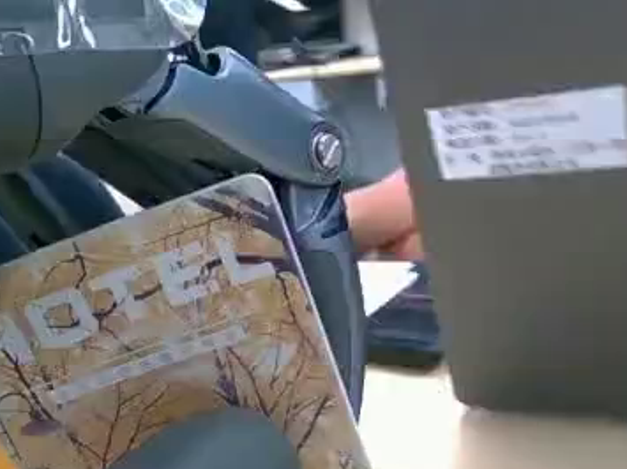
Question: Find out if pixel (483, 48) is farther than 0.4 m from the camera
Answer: no

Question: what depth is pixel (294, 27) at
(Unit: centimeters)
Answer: 304.0 cm

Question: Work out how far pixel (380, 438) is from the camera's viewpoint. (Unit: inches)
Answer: 13.6 in

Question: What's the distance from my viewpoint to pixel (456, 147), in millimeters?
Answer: 280 mm

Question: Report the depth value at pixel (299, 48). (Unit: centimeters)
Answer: 304.6 cm

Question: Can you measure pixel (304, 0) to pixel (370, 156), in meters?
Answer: 0.699 m

